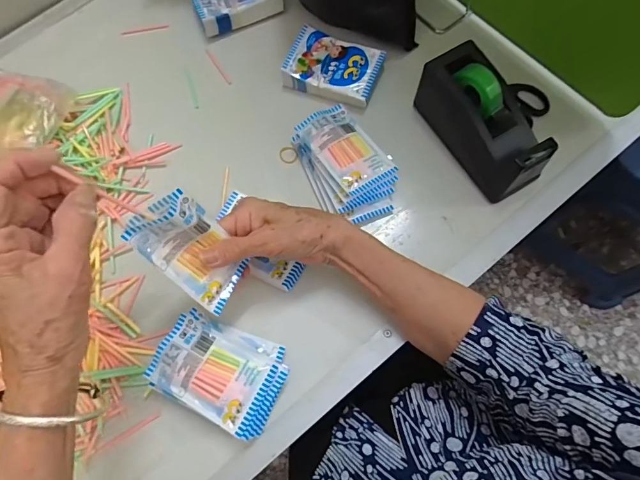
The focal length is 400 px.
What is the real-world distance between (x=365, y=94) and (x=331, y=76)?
47 mm

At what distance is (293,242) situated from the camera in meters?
0.328

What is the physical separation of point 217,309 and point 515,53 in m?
0.426

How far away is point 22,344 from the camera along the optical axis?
0.704 feet

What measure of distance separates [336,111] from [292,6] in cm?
18.4

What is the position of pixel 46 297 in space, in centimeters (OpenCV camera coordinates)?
(-15.0, 3.2, 21.7)

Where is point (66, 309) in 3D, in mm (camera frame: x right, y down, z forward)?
(-144, 40, 225)

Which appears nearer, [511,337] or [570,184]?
[511,337]

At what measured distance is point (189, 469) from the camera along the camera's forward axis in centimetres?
36.6

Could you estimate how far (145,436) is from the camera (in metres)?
0.377

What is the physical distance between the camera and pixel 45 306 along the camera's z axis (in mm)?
218

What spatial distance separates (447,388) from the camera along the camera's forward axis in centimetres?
42.4

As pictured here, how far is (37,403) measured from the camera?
0.729 ft

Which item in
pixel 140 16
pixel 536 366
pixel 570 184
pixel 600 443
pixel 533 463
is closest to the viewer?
pixel 600 443

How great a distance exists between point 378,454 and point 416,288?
6.72 inches

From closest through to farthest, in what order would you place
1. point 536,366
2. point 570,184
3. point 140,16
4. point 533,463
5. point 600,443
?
1. point 600,443
2. point 533,463
3. point 536,366
4. point 570,184
5. point 140,16

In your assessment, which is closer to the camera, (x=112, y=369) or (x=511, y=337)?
(x=511, y=337)

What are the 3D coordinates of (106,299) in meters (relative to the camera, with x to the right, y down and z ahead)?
(-0.221, 0.061, 0.409)

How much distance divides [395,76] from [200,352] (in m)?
0.380

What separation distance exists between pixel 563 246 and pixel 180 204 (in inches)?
41.63

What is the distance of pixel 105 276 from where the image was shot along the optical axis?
1.386 ft

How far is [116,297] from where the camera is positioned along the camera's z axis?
411 millimetres

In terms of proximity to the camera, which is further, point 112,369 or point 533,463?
point 112,369
